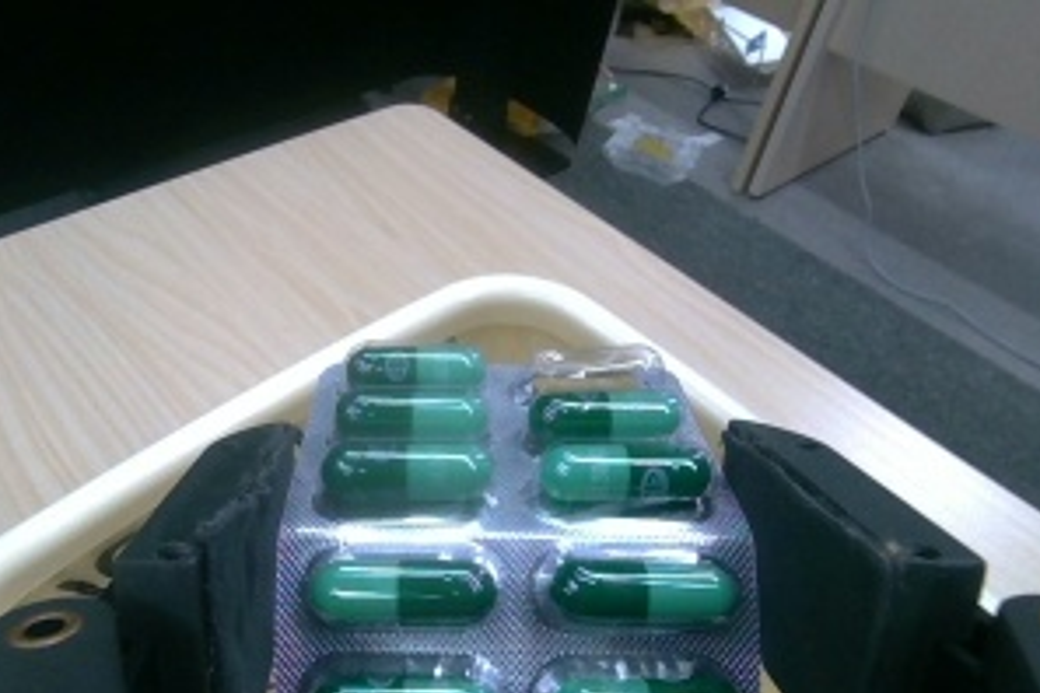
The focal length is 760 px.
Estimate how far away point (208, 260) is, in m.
0.414
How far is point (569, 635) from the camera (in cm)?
7.8
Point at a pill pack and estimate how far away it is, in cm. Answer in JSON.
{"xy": [516, 659], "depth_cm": 7.8}
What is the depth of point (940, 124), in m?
1.804
